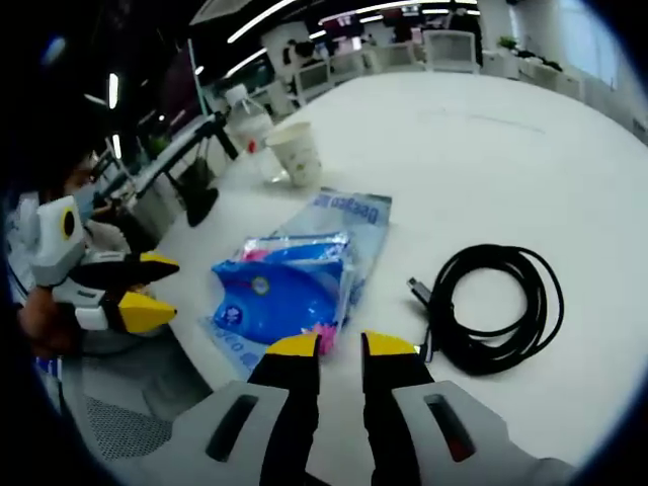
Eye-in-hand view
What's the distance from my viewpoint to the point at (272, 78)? 323.5 cm
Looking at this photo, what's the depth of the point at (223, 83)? 313.8 cm
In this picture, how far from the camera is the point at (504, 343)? 10.1 cm
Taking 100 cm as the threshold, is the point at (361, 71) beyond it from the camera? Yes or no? Yes
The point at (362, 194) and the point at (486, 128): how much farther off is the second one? 6.8 cm
